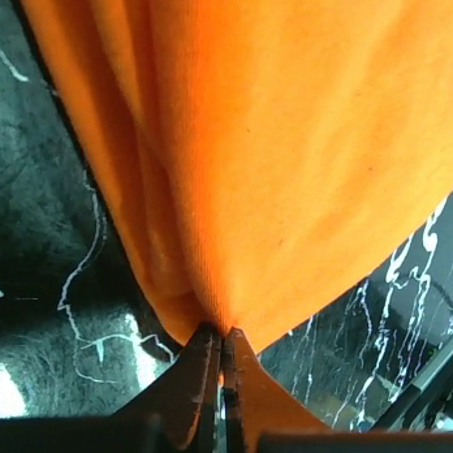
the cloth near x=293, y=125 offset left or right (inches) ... right: 0.8
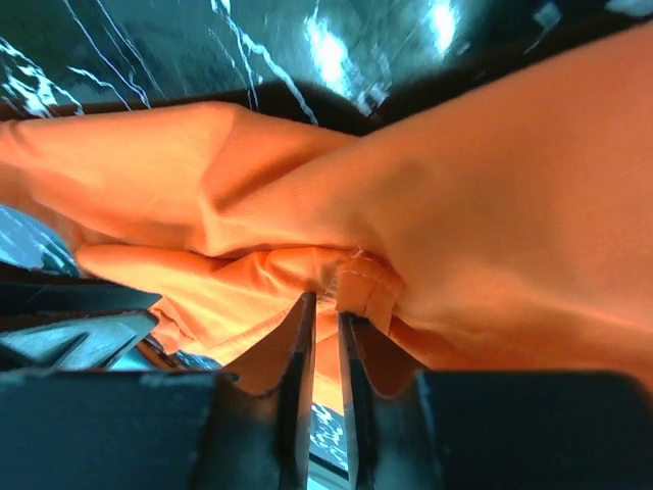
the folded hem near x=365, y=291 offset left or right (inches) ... right: 0.5
